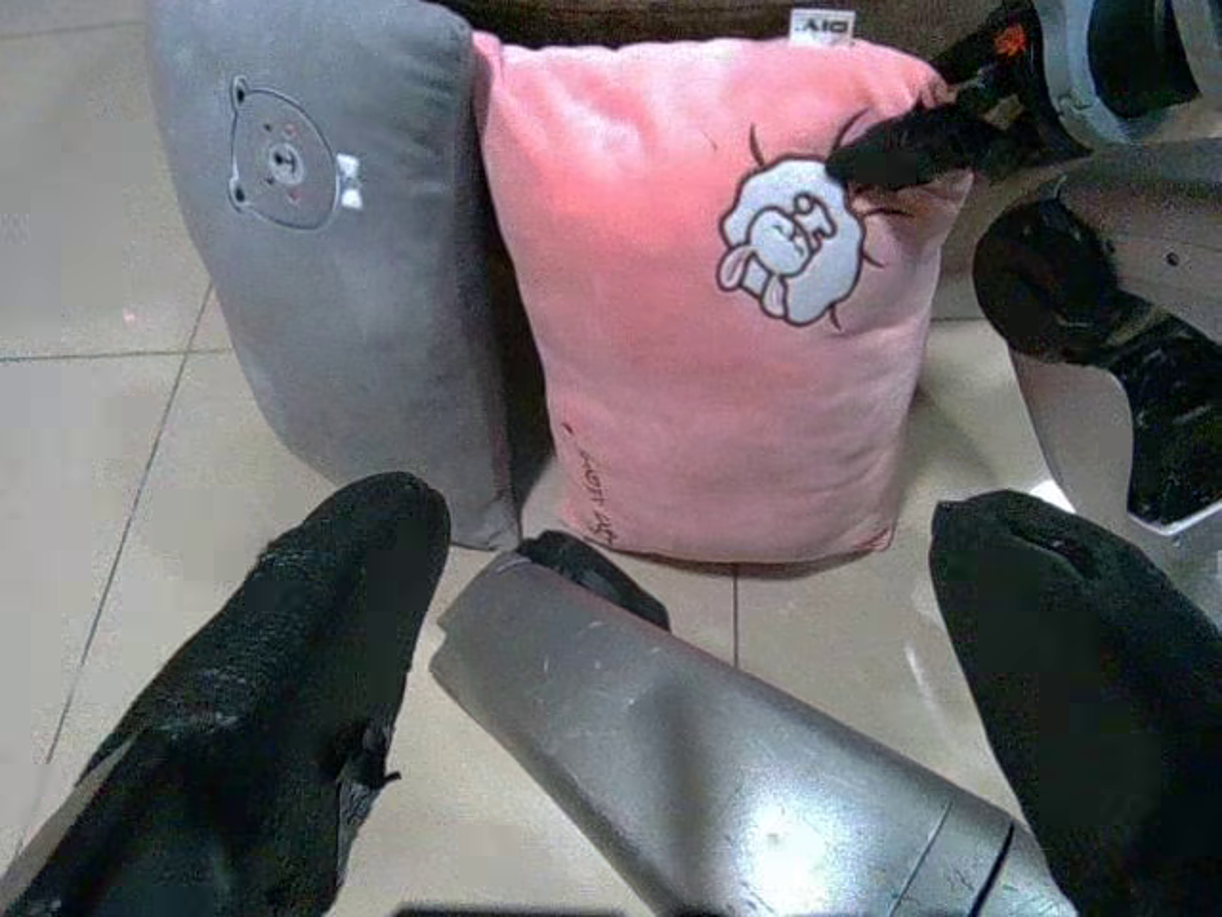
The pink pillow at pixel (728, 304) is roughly 9.2 inches across.
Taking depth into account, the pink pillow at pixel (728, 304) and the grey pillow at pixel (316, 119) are 9.5 inches apart.
